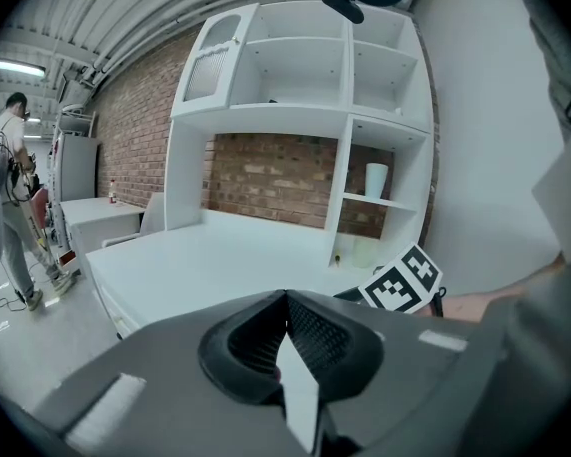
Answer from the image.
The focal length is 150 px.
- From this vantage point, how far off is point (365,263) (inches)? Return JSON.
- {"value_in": 19}
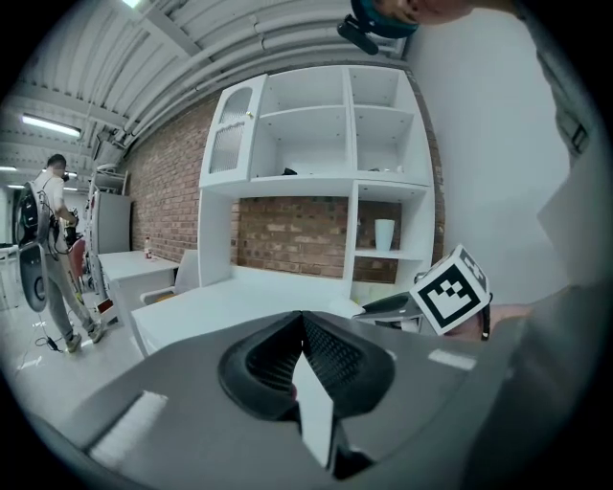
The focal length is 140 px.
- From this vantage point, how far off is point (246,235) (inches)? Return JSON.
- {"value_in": 36}
